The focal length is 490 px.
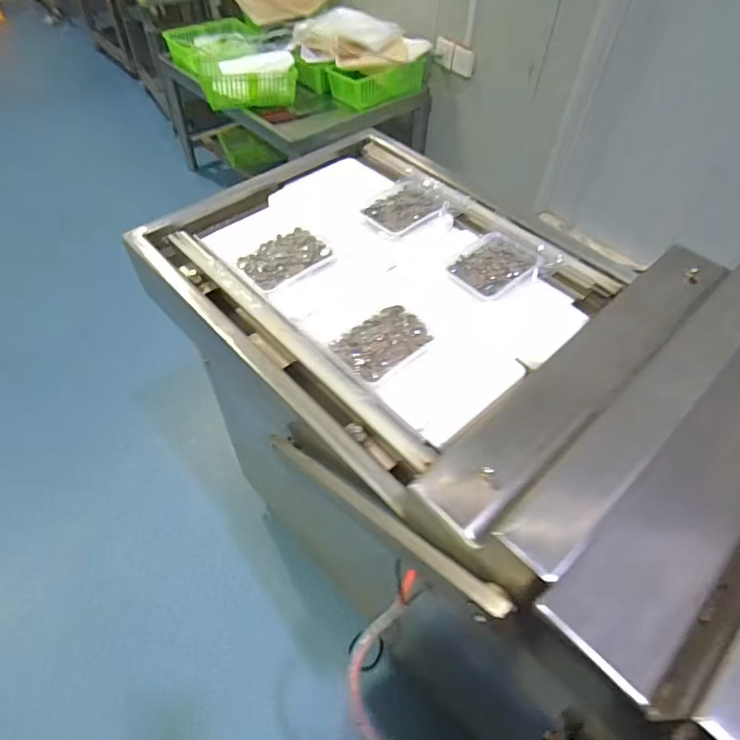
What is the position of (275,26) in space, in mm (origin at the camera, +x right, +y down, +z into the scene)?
(-370, -1352, 1931)

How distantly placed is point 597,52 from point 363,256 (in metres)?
1.161

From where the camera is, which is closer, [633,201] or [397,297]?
[397,297]

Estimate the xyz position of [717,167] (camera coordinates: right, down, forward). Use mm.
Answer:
(1010, -588, 1426)

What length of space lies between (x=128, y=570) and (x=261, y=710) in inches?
19.23

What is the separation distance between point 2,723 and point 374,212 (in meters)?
1.335

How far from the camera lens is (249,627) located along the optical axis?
3.923ft

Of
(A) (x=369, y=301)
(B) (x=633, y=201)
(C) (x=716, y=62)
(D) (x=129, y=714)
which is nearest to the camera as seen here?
(A) (x=369, y=301)

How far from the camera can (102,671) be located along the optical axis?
1.115m

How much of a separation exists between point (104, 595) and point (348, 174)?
1.178 metres

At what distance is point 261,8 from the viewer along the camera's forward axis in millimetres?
1970

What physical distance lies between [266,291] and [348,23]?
155.1 centimetres

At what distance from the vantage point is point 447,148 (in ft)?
6.453

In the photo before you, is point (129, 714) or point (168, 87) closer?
point (129, 714)

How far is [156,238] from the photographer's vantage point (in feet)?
2.895

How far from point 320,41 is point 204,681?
2.096m

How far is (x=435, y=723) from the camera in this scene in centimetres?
105.6

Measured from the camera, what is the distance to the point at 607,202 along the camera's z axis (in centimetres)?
169.7

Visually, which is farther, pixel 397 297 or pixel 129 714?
pixel 129 714

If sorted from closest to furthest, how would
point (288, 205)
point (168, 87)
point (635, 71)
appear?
point (288, 205)
point (635, 71)
point (168, 87)

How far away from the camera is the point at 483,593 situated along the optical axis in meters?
0.446

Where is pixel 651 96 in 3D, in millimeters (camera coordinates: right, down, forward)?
(827, -804, 1444)

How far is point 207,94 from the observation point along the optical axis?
1715 millimetres
